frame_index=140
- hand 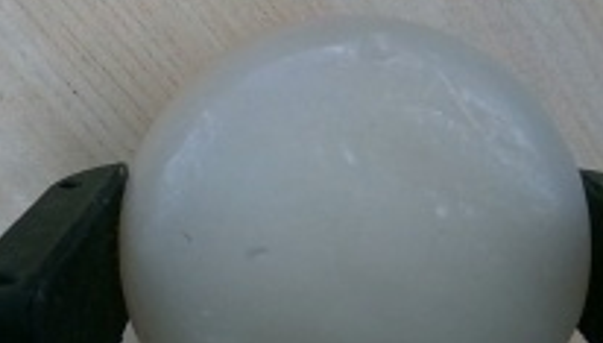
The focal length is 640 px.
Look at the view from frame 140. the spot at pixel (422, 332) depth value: 7.6 cm.
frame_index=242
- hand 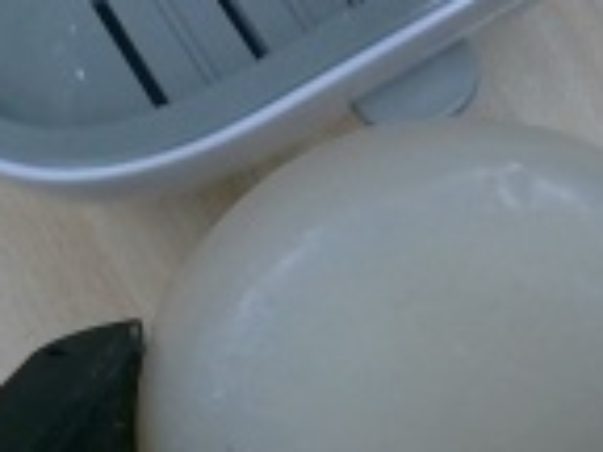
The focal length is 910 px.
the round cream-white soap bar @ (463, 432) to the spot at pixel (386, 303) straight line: 1.3 cm.
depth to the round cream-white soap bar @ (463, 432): 7.4 cm.
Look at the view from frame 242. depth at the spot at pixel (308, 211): 7.8 cm.
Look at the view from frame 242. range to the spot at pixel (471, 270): 7.5 cm.
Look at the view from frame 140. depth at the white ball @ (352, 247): 7.4 cm.
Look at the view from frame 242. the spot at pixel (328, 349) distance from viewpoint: 7.5 cm.
